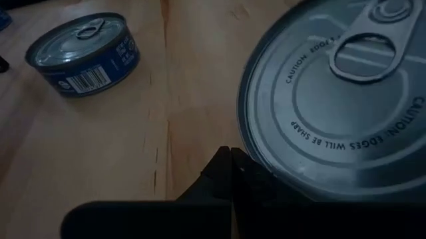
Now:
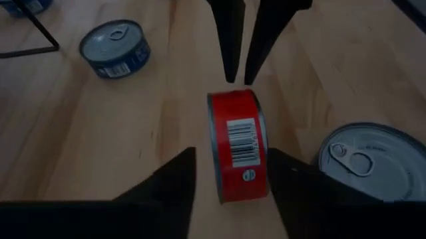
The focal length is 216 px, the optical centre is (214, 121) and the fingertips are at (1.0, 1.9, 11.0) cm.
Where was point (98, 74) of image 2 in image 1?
[61, 92]
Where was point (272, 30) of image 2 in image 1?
out of view
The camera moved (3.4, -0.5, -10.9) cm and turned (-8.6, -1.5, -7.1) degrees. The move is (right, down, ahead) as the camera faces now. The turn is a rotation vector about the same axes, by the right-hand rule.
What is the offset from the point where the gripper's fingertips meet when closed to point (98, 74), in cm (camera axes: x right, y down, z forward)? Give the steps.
In image 1: (61, 92)
Lens distortion: small
Corrected for the turn = (61, 92) rotated by (8.6, 1.5, 7.1) degrees = (70, 40)
Shift in y = 40 - 74 = -34 px
Pixels from centre = 40 - 121 = -81 px
Depth = (focal length * move down - pixels from centre * move ahead) / shift = (216 * (-0.5) - (-81) * (-10.9)) / (-34) = (-108 - 882.9) / (-34) = -990.9 / (-34) = 29.1 cm
Right of the camera = (x - centre x) * depth / focal length = (98 - 214) * 29.1 / 216 = -15.6 cm
Down from the camera = (y - centre y) * depth / focal length = (74 - 121) * 29.1 / 216 = -6.3 cm
From the fingertips = (right, down, depth) - fingertips = (-15.6, -6.3, 29.1) - (1.0, 1.9, 11.0) = (-16.6, -8.2, 18.1) cm
Between the fingers? no
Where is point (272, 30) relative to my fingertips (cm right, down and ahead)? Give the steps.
In image 1: out of view, so can't triangulate
Depth by eye ~ 14.8 cm
Right of the camera = (x - centre x) * depth / focal length = (272 - 214) * 14.8 / 216 = 4.0 cm
Down from the camera = (y - centre y) * depth / focal length = (30 - 121) * 14.8 / 216 = -6.2 cm
From the fingertips = (right, down, depth) - fingertips = (4.0, -6.2, 14.8) - (1.0, 1.9, 11.0) = (3.0, -8.1, 3.8) cm
Between the fingers? no
